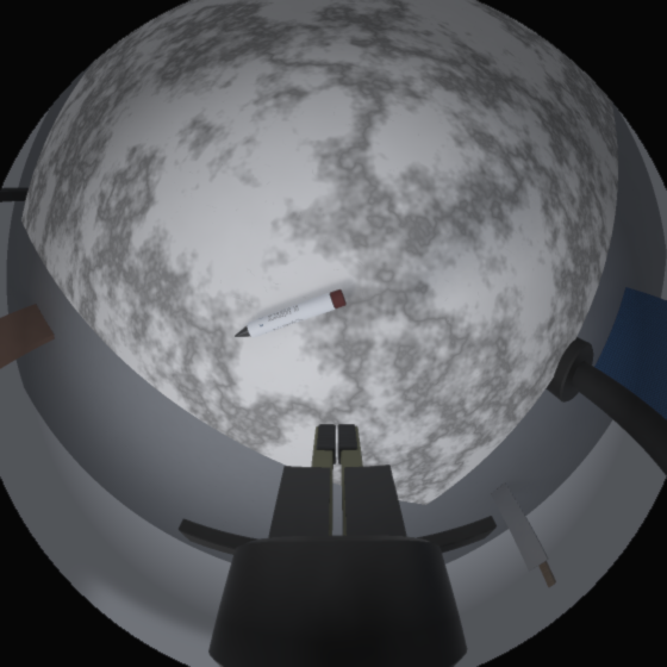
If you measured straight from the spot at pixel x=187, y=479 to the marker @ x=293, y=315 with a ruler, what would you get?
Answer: 178.7 centimeters
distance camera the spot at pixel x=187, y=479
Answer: 114.9 centimeters
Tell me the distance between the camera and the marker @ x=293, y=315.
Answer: 15.2 centimeters
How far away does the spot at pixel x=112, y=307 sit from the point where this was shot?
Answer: 16.0 centimeters
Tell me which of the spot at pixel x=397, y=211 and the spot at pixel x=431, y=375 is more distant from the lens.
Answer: The spot at pixel x=431, y=375
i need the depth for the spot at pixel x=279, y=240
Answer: 14.8 centimeters
